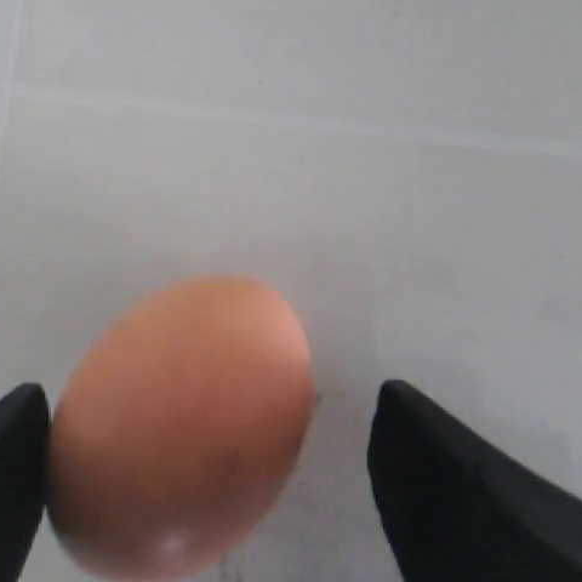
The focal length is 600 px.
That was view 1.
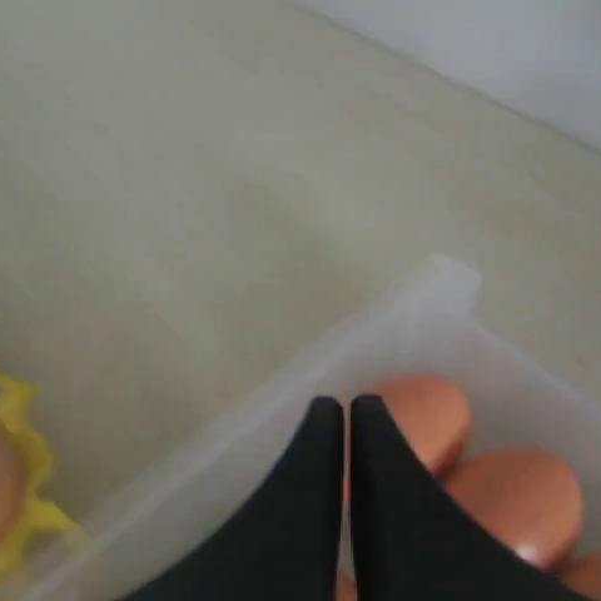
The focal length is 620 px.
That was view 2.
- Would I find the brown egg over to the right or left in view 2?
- Right.
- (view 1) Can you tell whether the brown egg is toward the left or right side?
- Left.
